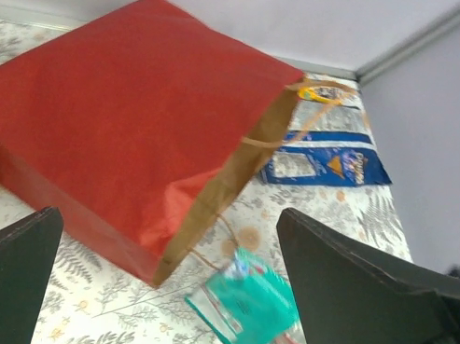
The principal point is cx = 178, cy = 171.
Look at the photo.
Q1. I'm trying to figure out where the teal packet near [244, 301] is compared to the tips of the gripper fingers. Can you give me x, y, z in cm? The axes follow the camera: x forward, y left, z up.
A1. [16.9, -6.3, -9.6]

